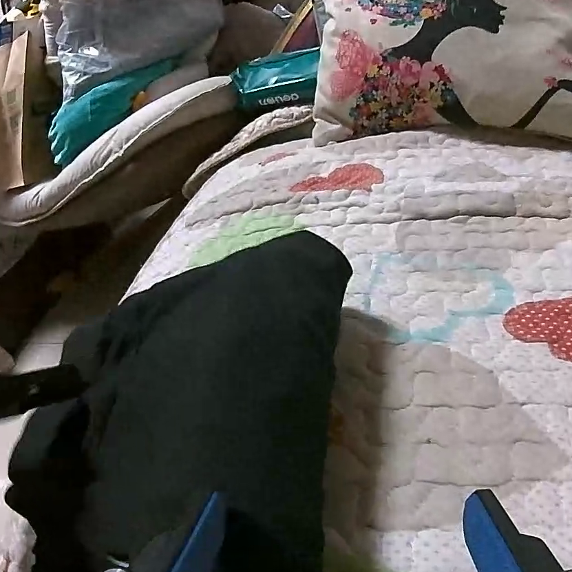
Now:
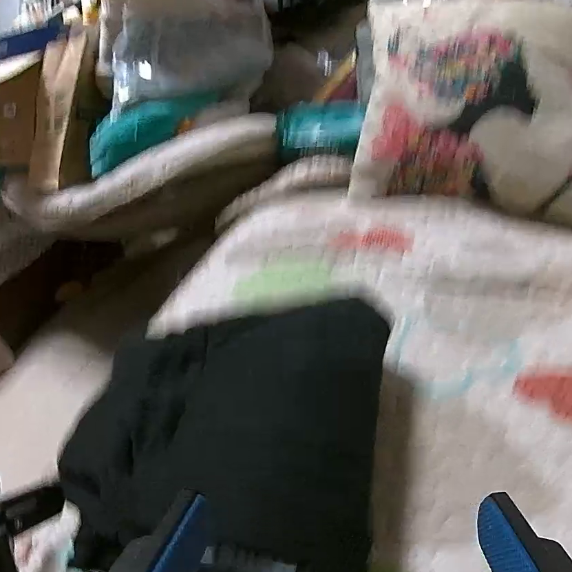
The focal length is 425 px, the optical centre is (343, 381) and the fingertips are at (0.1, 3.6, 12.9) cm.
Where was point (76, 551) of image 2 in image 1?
[37, 563]
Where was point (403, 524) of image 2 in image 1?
[377, 506]
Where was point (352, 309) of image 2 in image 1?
[293, 247]
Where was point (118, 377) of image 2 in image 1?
[65, 367]
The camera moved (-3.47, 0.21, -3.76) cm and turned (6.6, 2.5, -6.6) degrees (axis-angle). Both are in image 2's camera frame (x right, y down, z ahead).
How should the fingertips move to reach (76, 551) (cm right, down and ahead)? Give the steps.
Match in image 1: (37, 563)
Lens distortion: too large to triangulate
Estimated depth ≈ 19.2 cm
Right of the camera ≈ -15.2 cm
Down from the camera ≈ 9.7 cm
Offset = (right, down, depth) - fingertips = (-15.2, 9.7, 19.2) - (0.1, 3.6, 12.9) = (-15.3, 6.1, 6.3) cm
If I closed now, would that point be between the fingertips? no
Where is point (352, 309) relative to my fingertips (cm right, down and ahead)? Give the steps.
Match in image 1: (293, 247)
Lens distortion: small
With the camera's turn undone = (293, 247) rotated by (-6.6, -2.5, 6.6) degrees = (289, 293)
Disparity in x = 289 - 352 = -63 px
Pixels from centre = 289 - 343 = -54 px
Depth = (focal length · move right - pixels from centre · move ahead) / disparity = (425 · (-3.47) - (-54) · (-3.76)) / (-63) = (-1474.75 - 203.04) / (-63) = -1677.79 / (-63) = 26.6 cm
Right of the camera = (x - centre x) · depth / focal length = (352 - 343) · 26.6 / 425 = 0.6 cm
Down from the camera = (y - centre y) · depth / focal length = (309 - 381) · 26.6 / 425 = -4.5 cm
Offset = (right, down, depth) - fingertips = (0.6, -4.5, 26.6) - (0.1, 3.6, 12.9) = (0.5, -8.1, 13.7) cm
If I closed now, would that point be between the fingertips? no
